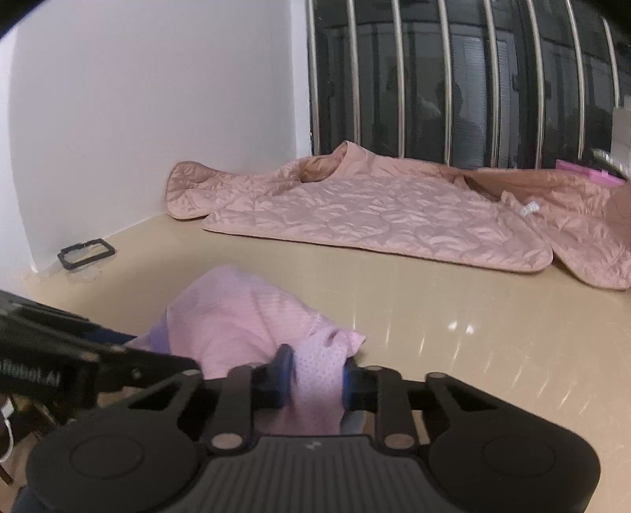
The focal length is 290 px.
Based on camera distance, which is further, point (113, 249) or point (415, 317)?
point (113, 249)

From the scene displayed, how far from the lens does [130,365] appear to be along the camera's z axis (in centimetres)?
9.6

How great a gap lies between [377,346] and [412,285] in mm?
91

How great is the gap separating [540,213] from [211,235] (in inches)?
23.44

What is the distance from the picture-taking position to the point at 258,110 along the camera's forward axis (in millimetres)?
751

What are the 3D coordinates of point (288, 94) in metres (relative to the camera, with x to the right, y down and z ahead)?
(-0.096, -0.648, 0.845)

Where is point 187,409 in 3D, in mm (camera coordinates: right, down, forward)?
(-34, 33, 67)

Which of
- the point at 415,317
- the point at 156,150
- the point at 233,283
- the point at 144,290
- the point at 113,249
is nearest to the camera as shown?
the point at 233,283

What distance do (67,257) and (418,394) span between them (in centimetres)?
53.3

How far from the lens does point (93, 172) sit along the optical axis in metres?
0.397

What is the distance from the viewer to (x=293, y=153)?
96.5cm

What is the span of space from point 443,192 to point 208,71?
629 millimetres

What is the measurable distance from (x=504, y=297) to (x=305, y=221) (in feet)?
0.890

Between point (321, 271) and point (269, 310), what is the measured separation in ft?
0.416

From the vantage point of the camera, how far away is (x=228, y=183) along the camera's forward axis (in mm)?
687

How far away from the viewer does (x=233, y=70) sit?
2.009 feet

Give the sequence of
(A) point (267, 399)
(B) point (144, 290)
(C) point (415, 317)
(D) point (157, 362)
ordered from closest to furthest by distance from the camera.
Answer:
(A) point (267, 399)
(D) point (157, 362)
(C) point (415, 317)
(B) point (144, 290)

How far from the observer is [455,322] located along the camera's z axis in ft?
0.682

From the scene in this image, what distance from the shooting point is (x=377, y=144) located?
77.6cm

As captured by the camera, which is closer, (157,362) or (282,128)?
(157,362)

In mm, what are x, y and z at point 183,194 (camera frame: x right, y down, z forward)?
(-297, -204, 590)

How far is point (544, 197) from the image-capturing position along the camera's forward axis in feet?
1.469

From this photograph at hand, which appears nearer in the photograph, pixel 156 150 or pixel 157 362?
pixel 157 362
